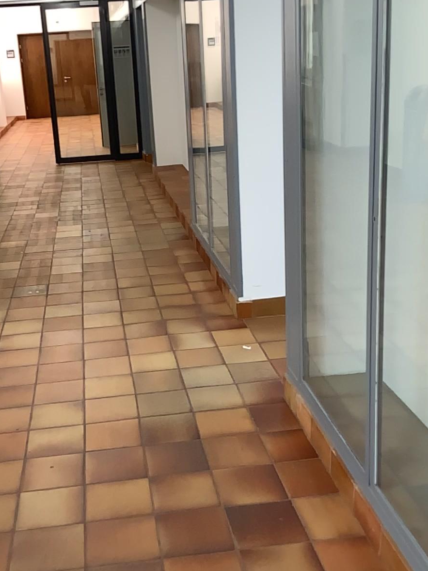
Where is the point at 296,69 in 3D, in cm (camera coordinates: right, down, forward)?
(32, -85, 304)

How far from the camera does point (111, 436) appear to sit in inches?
131

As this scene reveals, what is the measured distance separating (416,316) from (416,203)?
17.3 inches

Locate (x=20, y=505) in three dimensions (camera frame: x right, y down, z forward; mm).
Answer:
(-713, 810, 2823)

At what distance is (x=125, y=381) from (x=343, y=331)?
43.8 inches

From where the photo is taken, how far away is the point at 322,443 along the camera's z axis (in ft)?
9.55

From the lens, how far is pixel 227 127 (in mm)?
4444

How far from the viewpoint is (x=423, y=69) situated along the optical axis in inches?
110

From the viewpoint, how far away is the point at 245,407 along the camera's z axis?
356 centimetres

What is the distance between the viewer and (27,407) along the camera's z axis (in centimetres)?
361

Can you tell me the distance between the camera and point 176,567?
8.09ft

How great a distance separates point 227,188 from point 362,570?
2.63 meters

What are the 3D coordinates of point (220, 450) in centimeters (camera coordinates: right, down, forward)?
(2, 67, 317)

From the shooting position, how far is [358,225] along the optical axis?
132 inches

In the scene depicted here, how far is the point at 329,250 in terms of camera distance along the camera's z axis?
3.41 meters
